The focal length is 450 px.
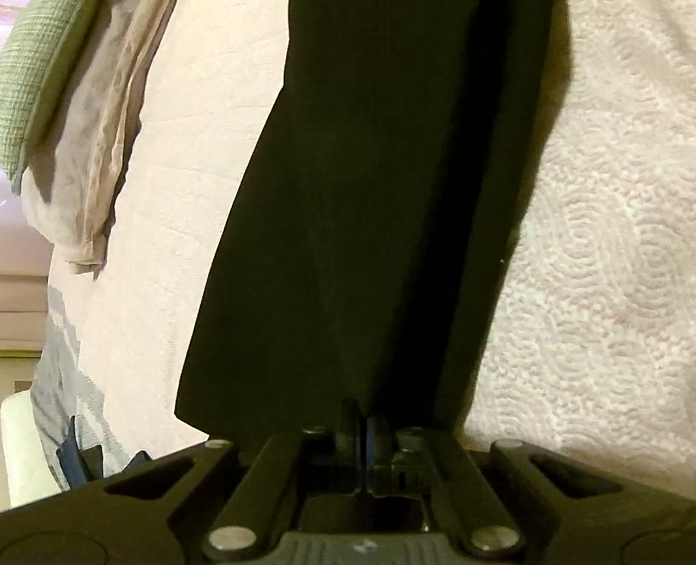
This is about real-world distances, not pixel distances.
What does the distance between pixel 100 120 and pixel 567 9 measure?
0.795 m

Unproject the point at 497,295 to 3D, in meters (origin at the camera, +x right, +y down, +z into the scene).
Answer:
(0.054, 0.004, 0.156)

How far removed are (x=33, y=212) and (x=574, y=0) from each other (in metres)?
0.930

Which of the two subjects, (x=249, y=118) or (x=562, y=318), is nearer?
(x=562, y=318)

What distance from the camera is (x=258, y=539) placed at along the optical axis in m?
0.060

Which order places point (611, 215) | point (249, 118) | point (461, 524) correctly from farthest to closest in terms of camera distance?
1. point (249, 118)
2. point (611, 215)
3. point (461, 524)

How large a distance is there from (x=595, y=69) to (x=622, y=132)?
30 mm

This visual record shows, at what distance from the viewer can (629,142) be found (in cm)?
12.1

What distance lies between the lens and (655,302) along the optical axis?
4.45 inches

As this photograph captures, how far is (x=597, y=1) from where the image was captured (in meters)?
0.127

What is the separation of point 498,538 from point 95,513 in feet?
0.224

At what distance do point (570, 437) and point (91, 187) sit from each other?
0.811 meters

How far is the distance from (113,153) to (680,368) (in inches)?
32.78

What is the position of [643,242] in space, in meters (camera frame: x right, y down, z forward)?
(0.092, -0.015, 0.117)

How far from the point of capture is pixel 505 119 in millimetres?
153

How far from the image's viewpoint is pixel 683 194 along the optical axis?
0.106 m

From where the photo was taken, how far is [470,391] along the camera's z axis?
6.35 inches

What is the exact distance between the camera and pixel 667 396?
10.8 centimetres

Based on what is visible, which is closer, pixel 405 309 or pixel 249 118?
pixel 405 309

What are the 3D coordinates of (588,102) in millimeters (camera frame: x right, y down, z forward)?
(85, -67, 134)

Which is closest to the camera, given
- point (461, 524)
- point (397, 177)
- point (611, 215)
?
point (461, 524)

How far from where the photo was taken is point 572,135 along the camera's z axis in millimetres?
138

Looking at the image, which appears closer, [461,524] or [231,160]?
[461,524]
